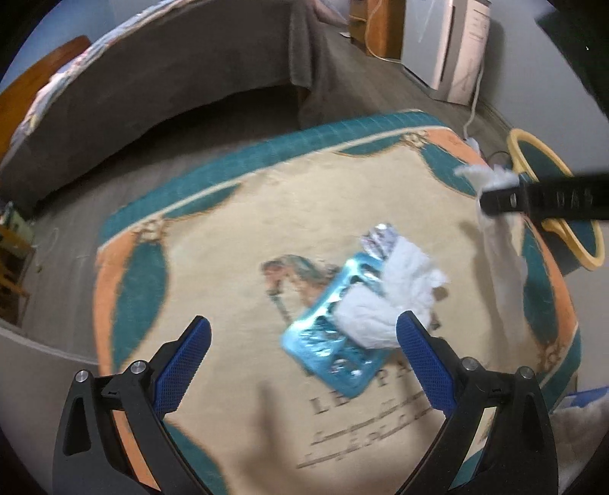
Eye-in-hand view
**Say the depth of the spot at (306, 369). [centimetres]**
15.4 cm.

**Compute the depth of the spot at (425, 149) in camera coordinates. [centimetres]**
23.9 cm.

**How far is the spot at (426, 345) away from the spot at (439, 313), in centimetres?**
10.3 cm.

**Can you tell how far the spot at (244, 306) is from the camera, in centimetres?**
18.0 cm.

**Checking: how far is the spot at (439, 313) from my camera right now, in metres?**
0.163 m.

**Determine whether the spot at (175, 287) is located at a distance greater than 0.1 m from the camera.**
Yep.

